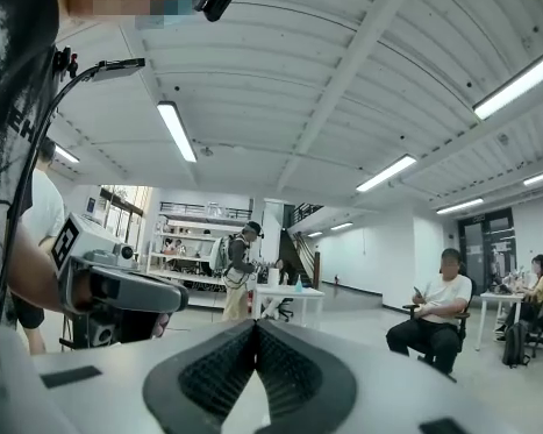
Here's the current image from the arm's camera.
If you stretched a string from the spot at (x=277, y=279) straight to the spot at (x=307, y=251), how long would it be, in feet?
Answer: 11.5 feet.
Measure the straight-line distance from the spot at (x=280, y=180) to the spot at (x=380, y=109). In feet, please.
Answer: 7.5 feet.
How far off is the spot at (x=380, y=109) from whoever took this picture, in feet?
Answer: 5.9 feet.
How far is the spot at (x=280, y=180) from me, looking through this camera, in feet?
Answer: 12.3 feet.
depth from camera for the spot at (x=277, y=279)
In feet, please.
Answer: 7.5 feet.
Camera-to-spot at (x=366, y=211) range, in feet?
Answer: 14.9 feet.
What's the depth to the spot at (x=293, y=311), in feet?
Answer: 11.3 feet.
